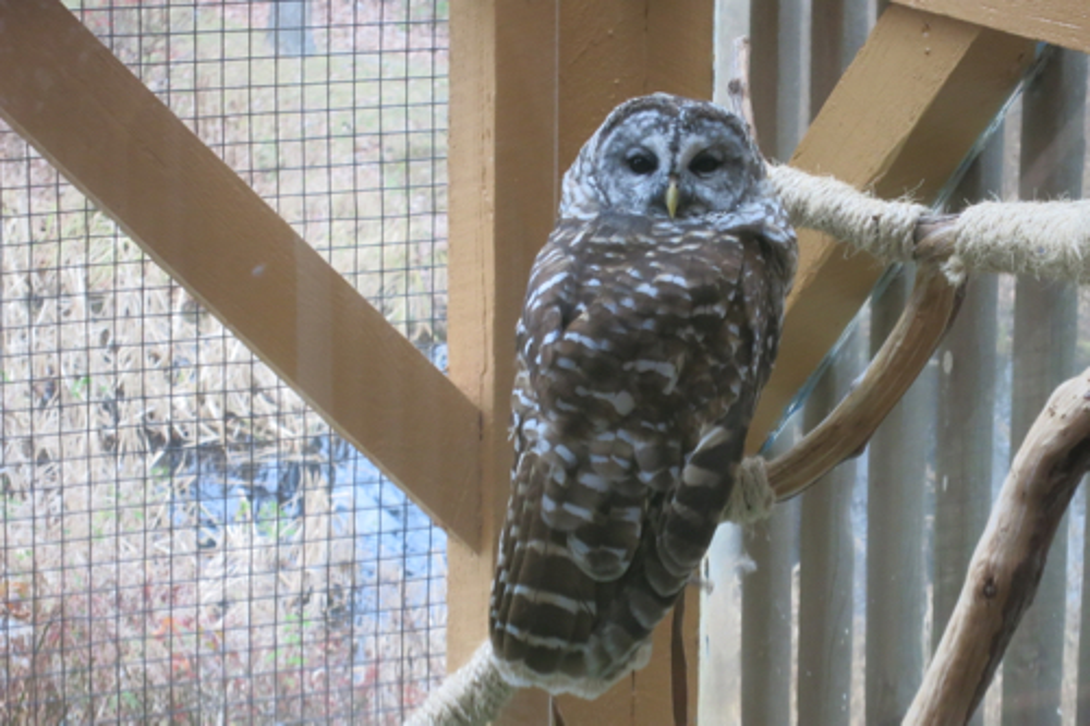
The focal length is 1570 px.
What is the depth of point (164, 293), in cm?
127.4
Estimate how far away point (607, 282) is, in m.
1.167
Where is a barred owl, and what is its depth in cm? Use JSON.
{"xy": [635, 386], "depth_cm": 112.8}
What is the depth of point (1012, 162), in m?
1.447
